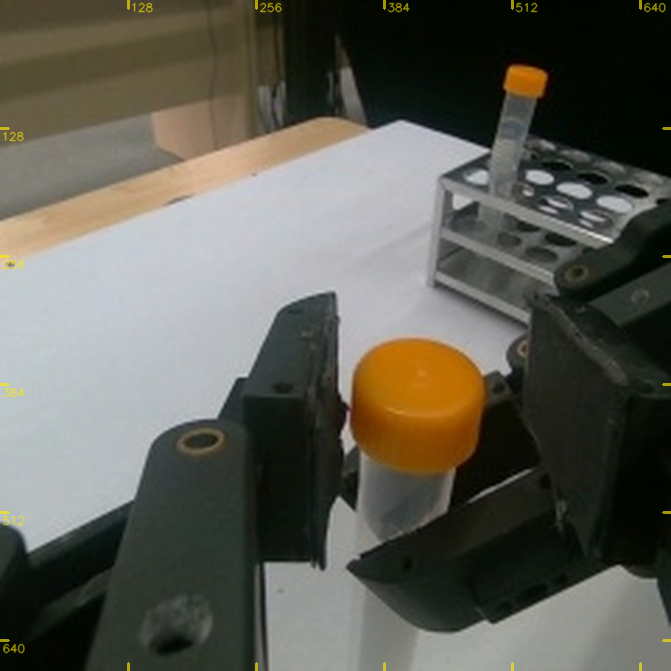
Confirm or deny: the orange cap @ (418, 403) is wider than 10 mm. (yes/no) yes
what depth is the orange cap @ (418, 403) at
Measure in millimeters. The camera is 93 mm from the orange cap @ (418, 403).
